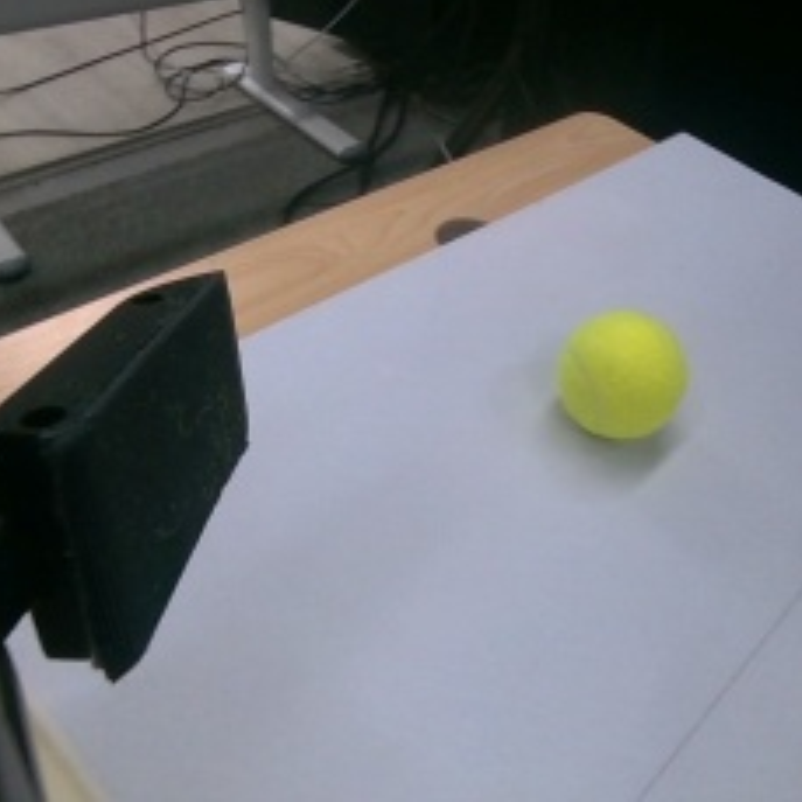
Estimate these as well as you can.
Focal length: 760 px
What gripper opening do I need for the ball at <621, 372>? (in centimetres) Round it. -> Somewhere near 6 centimetres.
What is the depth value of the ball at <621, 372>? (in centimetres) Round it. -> Maybe 37 centimetres.
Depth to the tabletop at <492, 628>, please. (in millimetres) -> Close to 324 millimetres.
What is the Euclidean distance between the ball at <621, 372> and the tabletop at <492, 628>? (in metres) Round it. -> Roughly 0.13 metres in a straight line.
